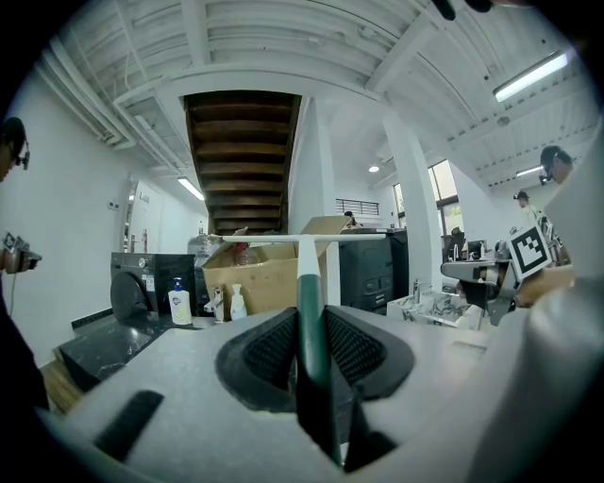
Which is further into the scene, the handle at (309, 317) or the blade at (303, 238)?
The blade.
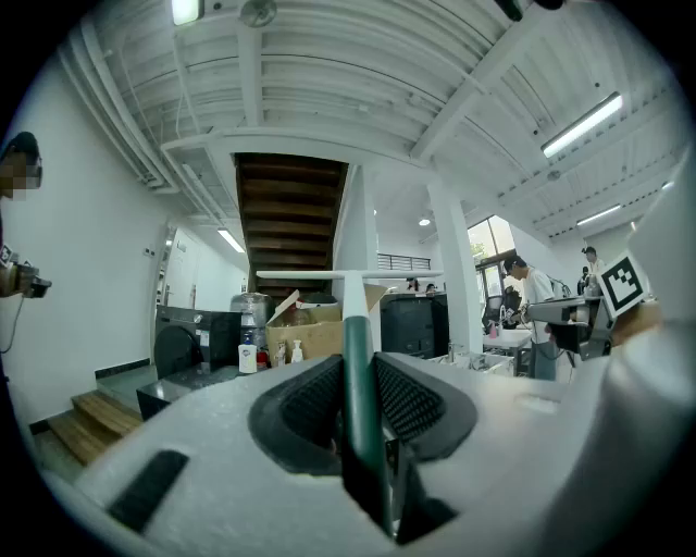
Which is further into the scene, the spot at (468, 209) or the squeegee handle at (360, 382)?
The spot at (468, 209).
